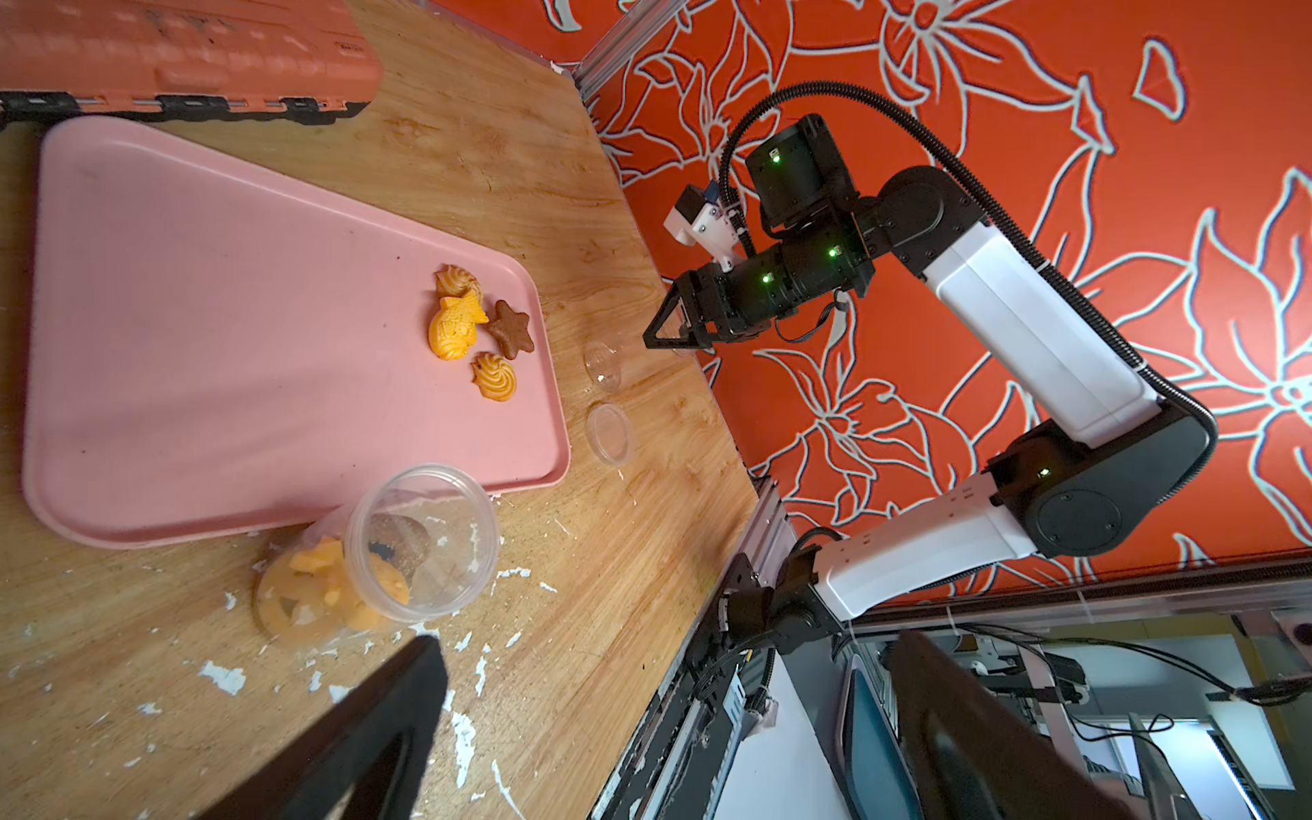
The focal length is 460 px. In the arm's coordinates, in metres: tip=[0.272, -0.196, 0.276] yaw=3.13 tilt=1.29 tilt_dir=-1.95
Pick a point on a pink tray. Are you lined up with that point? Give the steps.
Pink tray: at (239, 385)
Going straight down, the gripper lands at: (254, 720)
Offset right in the picture ~ -0.076 m
Offset up in the picture ~ 0.147 m
Picture right, in the arm's axes = (cos(yaw), sin(yaw)) = (cos(3.13), sin(3.13)) = (-1.000, 0.012)
Picture up, in the arm's axes = (-sin(yaw), cos(yaw)) = (-0.012, -1.000)
Move = offset right * picture right + offset up * picture up = -0.076 * (-1.000, 0.012) + 0.147 * (-0.012, -1.000) = (0.074, -0.148) m
New position = tip + move = (0.272, -0.196) + (0.074, -0.148) = (0.346, -0.344) m
Length of the move = sqrt(0.074**2 + (-0.148)**2) = 0.165 m
Lined up (within 0.02 m)? 0.165 >= 0.02, so no
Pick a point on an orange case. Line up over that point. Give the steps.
Orange case: at (202, 58)
Going straight down, the gripper lands at: (254, 720)
Offset right in the picture ~ -0.168 m
Offset up in the picture ~ 0.277 m
Picture right, in the arm's axes = (cos(yaw), sin(yaw)) = (cos(3.13), sin(3.13)) = (-1.000, 0.012)
Picture up, in the arm's axes = (-sin(yaw), cos(yaw)) = (-0.012, -1.000)
Move = offset right * picture right + offset up * picture up = -0.168 * (-1.000, 0.012) + 0.277 * (-0.012, -1.000) = (0.165, -0.279) m
New position = tip + move = (0.272, -0.196) + (0.165, -0.279) = (0.437, -0.475) m
Length of the move = sqrt(0.165**2 + (-0.279)**2) = 0.324 m
Already lined up (within 0.02 m)? 0.324 >= 0.02, so no
